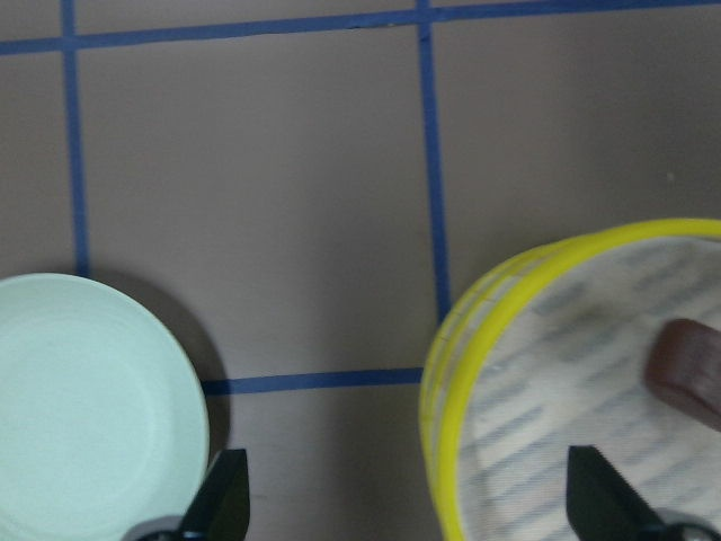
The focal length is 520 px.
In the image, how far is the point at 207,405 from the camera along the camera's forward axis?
1.221ft

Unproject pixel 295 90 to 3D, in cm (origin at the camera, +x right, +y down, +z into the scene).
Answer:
(-5.0, -12.8, 37.2)

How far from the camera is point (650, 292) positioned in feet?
0.94

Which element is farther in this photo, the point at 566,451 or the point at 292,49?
the point at 292,49

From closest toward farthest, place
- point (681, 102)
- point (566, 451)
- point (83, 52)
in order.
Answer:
point (566, 451), point (681, 102), point (83, 52)

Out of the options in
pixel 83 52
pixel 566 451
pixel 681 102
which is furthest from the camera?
pixel 83 52

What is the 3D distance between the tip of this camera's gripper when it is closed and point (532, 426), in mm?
159

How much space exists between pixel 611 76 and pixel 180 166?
309mm

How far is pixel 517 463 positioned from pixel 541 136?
0.22 metres

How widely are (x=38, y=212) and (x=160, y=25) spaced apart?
0.16 meters

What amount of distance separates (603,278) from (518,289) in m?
0.07

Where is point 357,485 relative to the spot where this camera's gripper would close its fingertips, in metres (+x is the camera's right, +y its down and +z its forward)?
(-0.017, 0.093, 0.205)

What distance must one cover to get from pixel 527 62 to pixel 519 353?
8.00 inches

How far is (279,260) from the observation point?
371 millimetres

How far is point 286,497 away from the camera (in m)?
0.37

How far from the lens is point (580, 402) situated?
0.936ft

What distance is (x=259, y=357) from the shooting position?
37.0 cm

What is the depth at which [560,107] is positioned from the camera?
1.183ft

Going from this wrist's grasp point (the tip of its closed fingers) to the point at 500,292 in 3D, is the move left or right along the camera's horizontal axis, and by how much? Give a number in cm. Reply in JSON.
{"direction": "right", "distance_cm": 6.2}

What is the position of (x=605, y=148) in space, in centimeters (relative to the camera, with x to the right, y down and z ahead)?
(16.5, -8.4, 35.9)

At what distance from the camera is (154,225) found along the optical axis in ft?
1.24

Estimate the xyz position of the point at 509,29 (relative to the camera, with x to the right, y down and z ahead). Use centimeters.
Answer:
(10.1, -16.7, 36.3)

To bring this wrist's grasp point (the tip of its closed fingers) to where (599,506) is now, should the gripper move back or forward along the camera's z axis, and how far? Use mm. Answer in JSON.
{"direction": "back", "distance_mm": 34}

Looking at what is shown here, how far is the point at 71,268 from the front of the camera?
0.38m

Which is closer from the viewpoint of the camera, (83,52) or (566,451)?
(566,451)

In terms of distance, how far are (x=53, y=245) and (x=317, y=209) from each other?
0.650 feet
